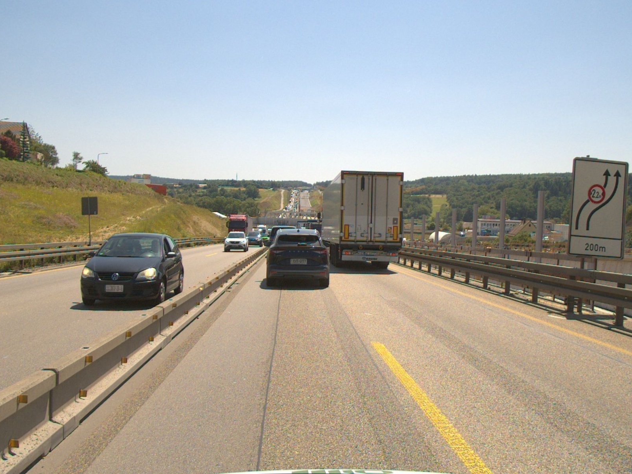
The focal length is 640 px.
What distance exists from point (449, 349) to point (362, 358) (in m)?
1.45

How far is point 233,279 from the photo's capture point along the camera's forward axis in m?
18.9

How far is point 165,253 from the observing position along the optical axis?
1531 cm

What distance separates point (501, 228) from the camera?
109 feet

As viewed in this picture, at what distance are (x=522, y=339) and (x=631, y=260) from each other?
58.1 metres

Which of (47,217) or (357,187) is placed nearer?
(357,187)

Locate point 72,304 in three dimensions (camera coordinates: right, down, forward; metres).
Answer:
(-5.02, 1.33, 13.08)

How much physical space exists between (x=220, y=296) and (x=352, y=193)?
39.3 ft

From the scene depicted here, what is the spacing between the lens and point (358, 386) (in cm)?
656

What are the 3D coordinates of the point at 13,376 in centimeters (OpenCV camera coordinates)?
(-318, 140, 667)

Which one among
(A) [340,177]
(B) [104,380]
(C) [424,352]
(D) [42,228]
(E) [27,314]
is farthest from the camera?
(D) [42,228]

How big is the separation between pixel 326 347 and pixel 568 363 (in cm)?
308

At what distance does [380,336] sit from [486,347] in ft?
5.22

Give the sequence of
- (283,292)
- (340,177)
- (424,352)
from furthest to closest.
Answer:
(340,177) > (283,292) > (424,352)

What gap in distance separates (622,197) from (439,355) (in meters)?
7.82

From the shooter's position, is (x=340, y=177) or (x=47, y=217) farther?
(x=47, y=217)

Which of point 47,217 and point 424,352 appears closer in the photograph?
point 424,352

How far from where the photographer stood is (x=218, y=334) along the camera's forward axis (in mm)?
9573

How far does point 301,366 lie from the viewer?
742 centimetres

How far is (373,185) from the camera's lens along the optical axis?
26118 mm

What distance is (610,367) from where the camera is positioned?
764cm

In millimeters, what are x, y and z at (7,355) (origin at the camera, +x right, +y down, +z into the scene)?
(-3807, 1394, 7841)

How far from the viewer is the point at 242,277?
69.5 ft
